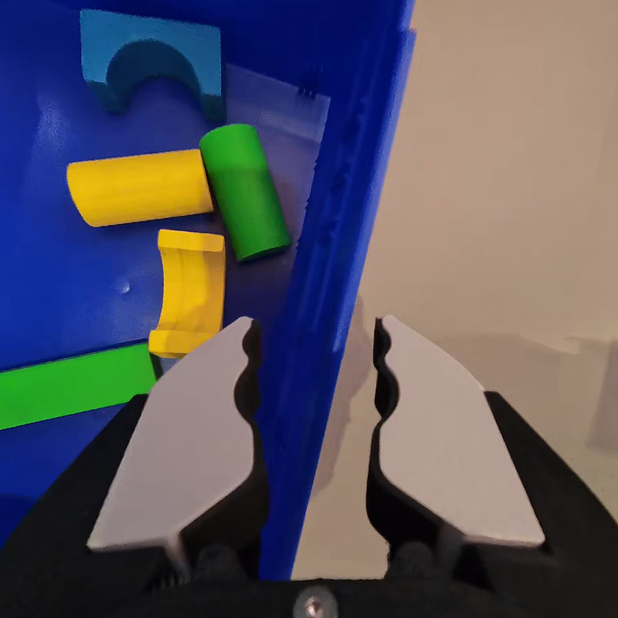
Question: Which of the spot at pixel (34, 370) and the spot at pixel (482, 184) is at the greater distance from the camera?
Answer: The spot at pixel (482, 184)

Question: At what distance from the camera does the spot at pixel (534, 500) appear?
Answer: About 6.4cm

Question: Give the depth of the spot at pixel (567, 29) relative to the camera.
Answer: About 25.4cm

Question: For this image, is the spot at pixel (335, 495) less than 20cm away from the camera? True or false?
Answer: False

